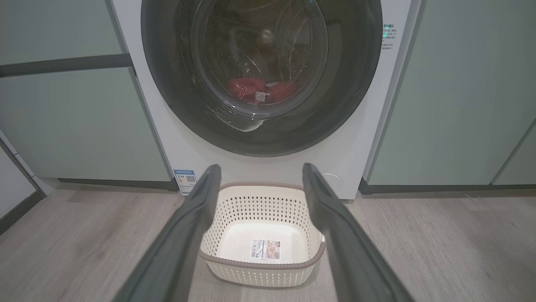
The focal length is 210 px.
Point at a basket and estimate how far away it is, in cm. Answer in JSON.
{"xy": [261, 216], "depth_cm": 67.0}
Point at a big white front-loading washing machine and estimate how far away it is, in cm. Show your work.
Position in the image: (265, 71)
Edge pixels: (145, 99), (385, 99)
Span in the image = 385 − 145 = 240 px
Physical span ≈ 61.8 cm
Depth = focal length × physical span ÷ span in the image = 210 × 61.8 ÷ 240 = 54.1 cm
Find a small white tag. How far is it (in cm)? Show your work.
Position in the image: (265, 248)
Edge pixels: (251, 248), (280, 250)
Span in the image = √((280 − 251)² + (250 − 248)²) = 29 px
Physical span ≈ 8.5 cm
Depth = focal length × physical span ÷ span in the image = 210 × 8.5 ÷ 29 = 61.6 cm
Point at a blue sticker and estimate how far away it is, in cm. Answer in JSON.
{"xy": [185, 175], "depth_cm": 69.6}
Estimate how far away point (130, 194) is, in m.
0.82
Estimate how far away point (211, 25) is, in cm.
49.4
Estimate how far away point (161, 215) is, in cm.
73.5
